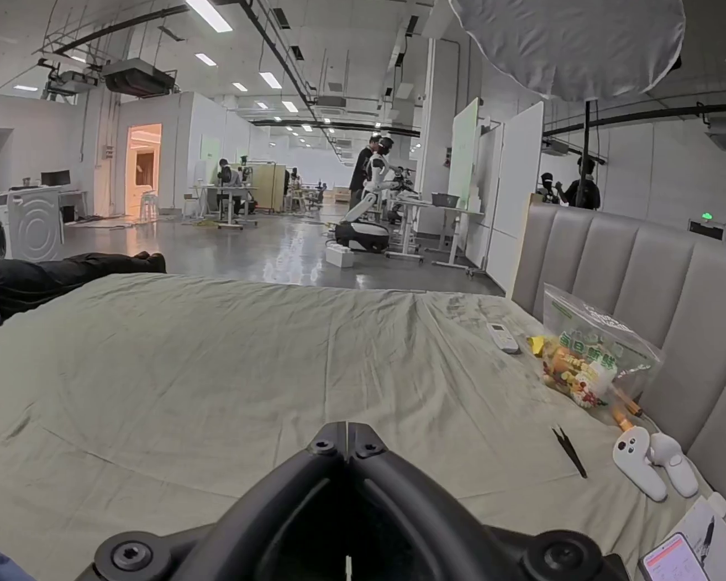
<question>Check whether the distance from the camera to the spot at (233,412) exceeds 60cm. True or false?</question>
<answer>false</answer>
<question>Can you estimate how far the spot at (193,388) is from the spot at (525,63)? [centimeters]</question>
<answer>136.7cm</answer>
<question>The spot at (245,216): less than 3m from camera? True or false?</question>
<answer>false</answer>
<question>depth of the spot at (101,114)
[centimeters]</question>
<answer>469.6cm</answer>
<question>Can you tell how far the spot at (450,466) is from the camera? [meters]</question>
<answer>0.352m</answer>
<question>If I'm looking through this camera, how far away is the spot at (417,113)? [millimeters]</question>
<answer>6691mm</answer>
